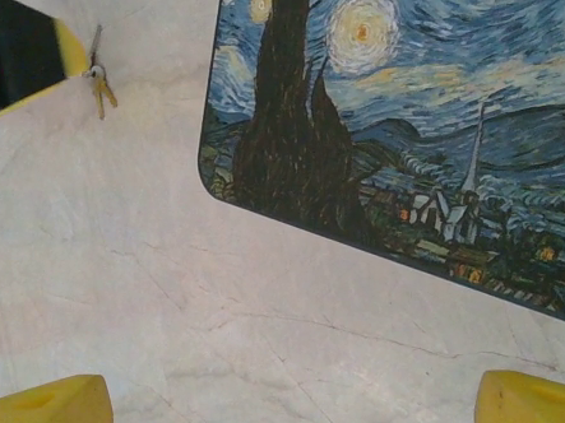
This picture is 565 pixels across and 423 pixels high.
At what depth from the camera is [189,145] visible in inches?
11.96

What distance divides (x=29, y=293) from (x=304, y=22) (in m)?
0.407

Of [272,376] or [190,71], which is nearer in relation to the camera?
[272,376]

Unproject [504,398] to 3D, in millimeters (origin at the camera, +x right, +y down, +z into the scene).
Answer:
(36, 31, 81)

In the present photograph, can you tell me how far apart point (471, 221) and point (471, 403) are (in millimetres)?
113

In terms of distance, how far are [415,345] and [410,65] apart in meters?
0.131

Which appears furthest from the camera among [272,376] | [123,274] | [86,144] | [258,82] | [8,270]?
[8,270]

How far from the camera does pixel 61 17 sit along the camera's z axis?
394 millimetres

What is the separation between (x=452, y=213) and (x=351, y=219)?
0.030 metres

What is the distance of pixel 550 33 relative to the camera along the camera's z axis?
0.110 meters

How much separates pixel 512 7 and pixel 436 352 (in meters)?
0.143

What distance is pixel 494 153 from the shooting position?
11.9 centimetres

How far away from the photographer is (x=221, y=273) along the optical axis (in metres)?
0.291

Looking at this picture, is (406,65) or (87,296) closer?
(406,65)

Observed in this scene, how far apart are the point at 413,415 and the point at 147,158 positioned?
22.3 cm

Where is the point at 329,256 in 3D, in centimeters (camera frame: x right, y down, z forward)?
(2.3, 2.2, 24.2)

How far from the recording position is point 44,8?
1.352 ft

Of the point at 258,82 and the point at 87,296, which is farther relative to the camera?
the point at 87,296

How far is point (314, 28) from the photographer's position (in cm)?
14.9

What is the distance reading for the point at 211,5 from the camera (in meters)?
0.286

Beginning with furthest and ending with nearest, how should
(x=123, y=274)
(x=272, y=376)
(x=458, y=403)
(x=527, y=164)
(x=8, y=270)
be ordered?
1. (x=8, y=270)
2. (x=123, y=274)
3. (x=272, y=376)
4. (x=458, y=403)
5. (x=527, y=164)

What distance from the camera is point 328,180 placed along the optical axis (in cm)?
14.9

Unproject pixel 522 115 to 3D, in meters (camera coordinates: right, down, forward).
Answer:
(0.055, -0.022, 0.114)
